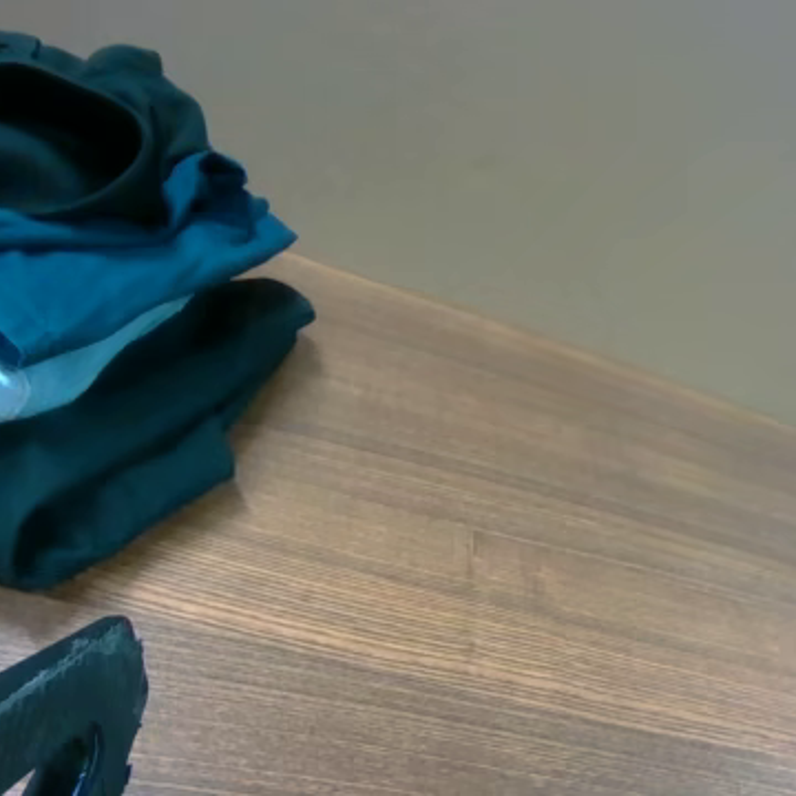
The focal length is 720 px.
Do I correct left or right to get aligned with the blue garment at [32, 284]?
(A) right (B) left
-> B
How far across, left or right, is the black garment at [12, 500] from the jaws?
(A) 16.6 centimeters right (B) 16.6 centimeters left
-> B
I want to know how far the black garment at [12, 500] is from the camera.
(A) 12.4 centimeters (B) 24.3 centimeters (C) 17.4 centimeters
-> B
